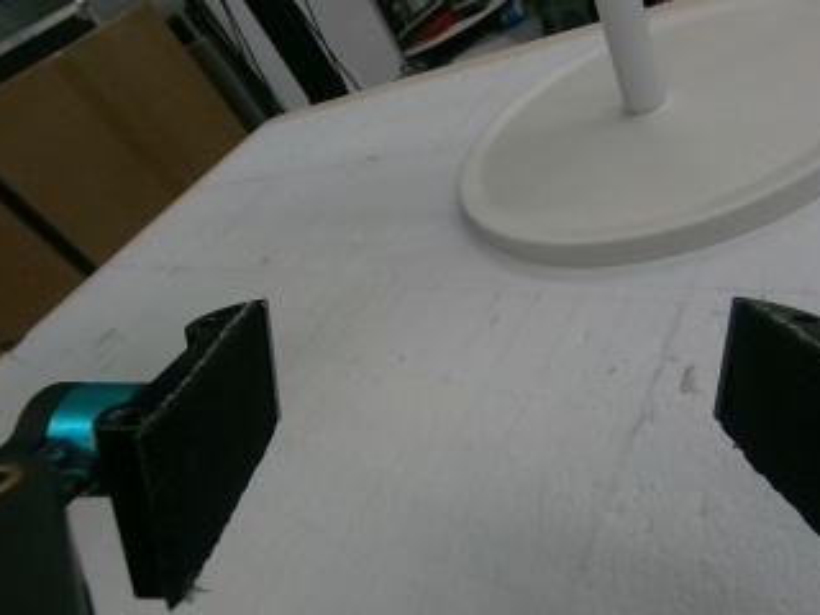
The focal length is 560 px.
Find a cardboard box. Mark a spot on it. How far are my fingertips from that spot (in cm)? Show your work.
Where the fingertips would meet: pixel (481, 339), depth: about 11.2 cm
Cardboard box: pixel (103, 129), depth: about 161.2 cm
Forward = object depth - fingertip depth = 161.2 - 11.2 = 150.0 cm
Right of the fingertips: about -98.1 cm
Down from the fingertips: about -52.3 cm
Total distance = sqrt(forward^2 + right^2 + down^2) = sqrt(150.0^2 + (-98.1)^2 + (-52.3)^2) = 186.7 cm
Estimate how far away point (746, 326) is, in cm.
9.1
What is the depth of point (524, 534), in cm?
15.8
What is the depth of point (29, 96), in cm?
149.0
